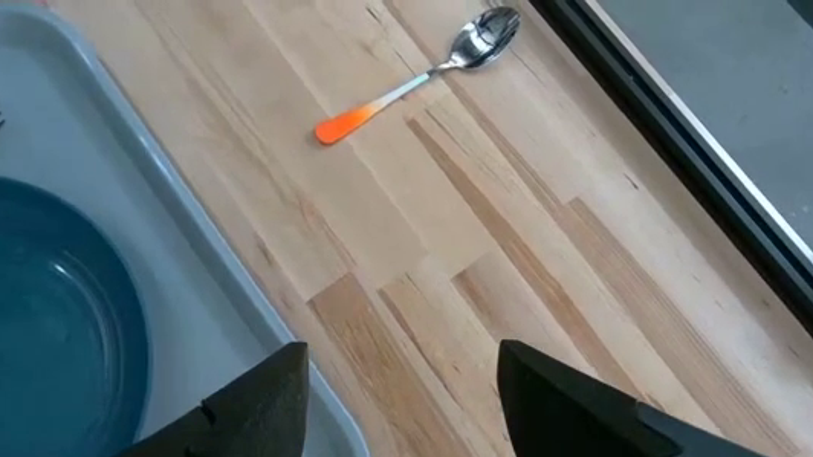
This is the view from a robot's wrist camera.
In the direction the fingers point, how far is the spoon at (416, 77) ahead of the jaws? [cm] 31
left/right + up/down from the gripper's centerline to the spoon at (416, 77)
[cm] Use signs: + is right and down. [3, -7]
